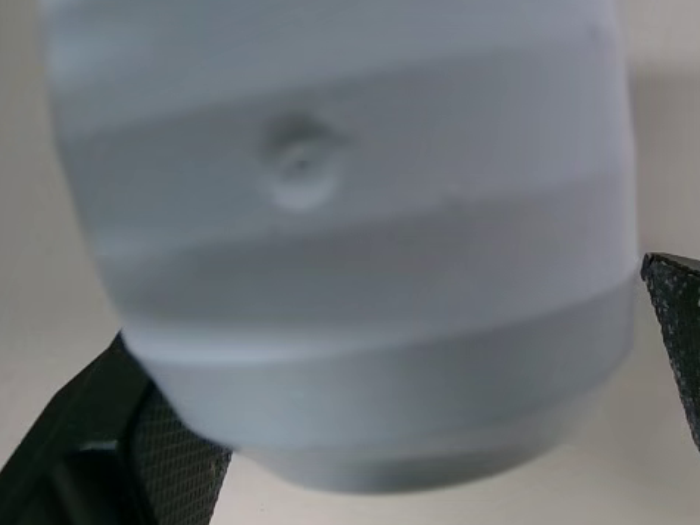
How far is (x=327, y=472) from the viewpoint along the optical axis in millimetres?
71

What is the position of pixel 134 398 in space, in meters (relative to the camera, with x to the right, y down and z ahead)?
(-0.023, 0.015, 0.066)

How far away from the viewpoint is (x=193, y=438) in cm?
7.5

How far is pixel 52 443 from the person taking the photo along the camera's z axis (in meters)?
0.064

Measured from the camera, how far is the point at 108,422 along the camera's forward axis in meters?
0.064

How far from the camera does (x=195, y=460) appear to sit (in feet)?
0.248

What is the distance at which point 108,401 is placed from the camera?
66 millimetres

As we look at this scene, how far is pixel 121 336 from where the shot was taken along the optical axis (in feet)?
0.254

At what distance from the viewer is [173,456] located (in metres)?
0.070

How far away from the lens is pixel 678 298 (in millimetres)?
79

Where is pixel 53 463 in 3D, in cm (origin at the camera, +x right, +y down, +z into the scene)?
(-3.0, 2.0, 6.2)
